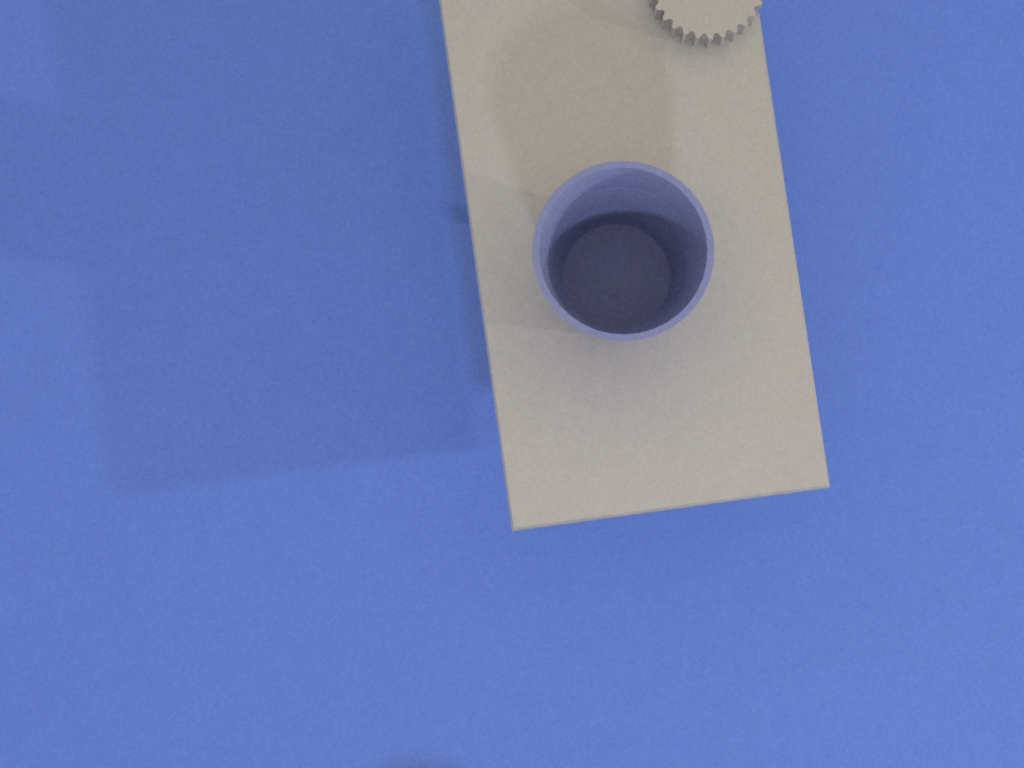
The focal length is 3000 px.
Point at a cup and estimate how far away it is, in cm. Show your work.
Location: (623, 251)
Opposite edges: (532, 251), (713, 251)
Span in the image = 713 - 532 = 181 px
Actual span: about 7.7 cm
Depth = focal length * actual span / span in the image = 3000 * 7.7 / 181 = 127.6 cm
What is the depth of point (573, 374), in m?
1.35
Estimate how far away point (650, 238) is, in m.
1.36
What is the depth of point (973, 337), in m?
1.45
